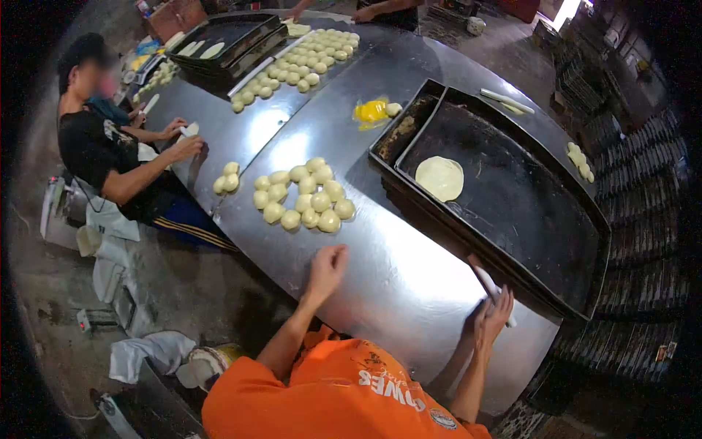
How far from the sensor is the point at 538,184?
0.490 meters

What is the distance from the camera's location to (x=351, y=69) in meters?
0.731

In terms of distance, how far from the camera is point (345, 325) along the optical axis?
54.6 centimetres

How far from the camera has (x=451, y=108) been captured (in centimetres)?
56.4

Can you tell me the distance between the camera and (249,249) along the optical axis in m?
0.603

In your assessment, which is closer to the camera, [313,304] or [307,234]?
[313,304]

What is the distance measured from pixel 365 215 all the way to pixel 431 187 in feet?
0.618

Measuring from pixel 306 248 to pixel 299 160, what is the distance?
26.8cm

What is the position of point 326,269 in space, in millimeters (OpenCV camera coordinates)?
(-56, 96, 472)

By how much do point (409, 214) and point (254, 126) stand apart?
0.630m

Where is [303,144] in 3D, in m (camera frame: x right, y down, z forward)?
(-0.156, -0.255, 0.672)

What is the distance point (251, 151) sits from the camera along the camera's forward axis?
0.683m

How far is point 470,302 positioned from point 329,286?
38.9 cm

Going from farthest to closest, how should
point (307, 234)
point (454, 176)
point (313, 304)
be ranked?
1. point (307, 234)
2. point (454, 176)
3. point (313, 304)

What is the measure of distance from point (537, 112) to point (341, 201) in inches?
35.69

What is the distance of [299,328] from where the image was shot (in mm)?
422

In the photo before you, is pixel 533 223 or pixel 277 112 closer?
pixel 533 223

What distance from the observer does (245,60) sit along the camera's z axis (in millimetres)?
660

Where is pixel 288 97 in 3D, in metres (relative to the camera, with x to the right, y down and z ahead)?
(-0.241, -0.474, 0.722)

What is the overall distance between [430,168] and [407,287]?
12.22 inches

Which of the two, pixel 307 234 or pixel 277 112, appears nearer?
pixel 307 234

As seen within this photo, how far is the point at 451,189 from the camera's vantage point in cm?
51.8

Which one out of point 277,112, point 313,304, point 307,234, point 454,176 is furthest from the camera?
point 277,112
